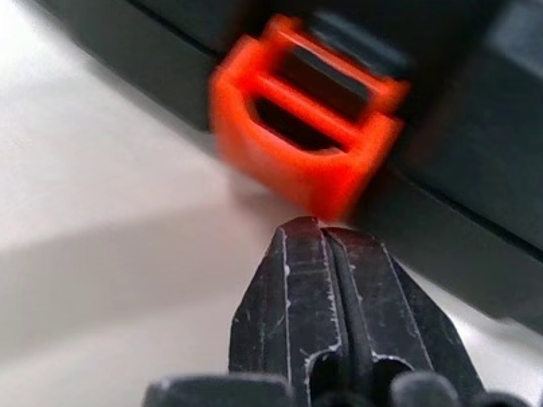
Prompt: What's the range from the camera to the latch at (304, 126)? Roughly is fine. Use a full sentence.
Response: The latch at (304, 126) sits 0.09 meters from the camera.

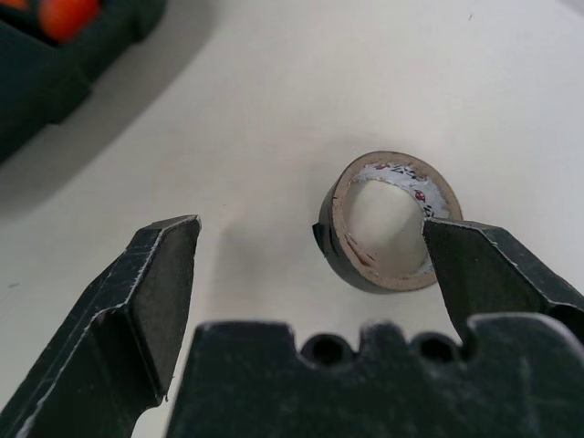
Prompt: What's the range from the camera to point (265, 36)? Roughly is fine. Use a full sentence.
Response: Point (265, 36) sits 0.15 meters from the camera.

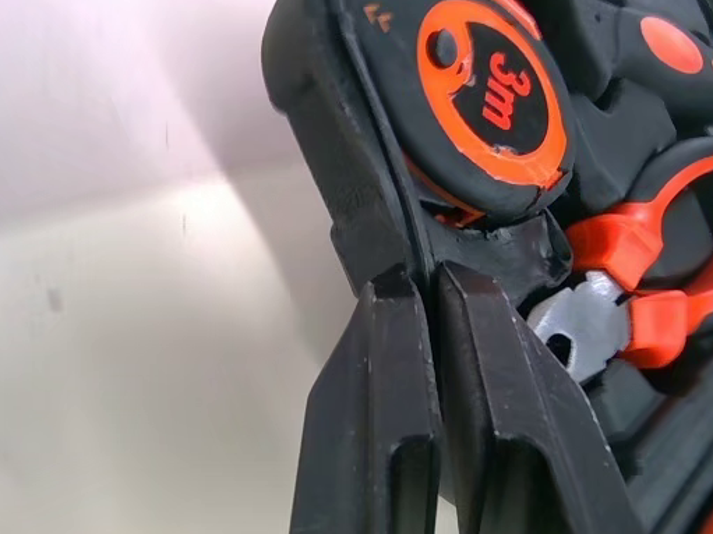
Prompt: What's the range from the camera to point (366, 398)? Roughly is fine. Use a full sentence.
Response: Point (366, 398) sits 0.06 meters from the camera.

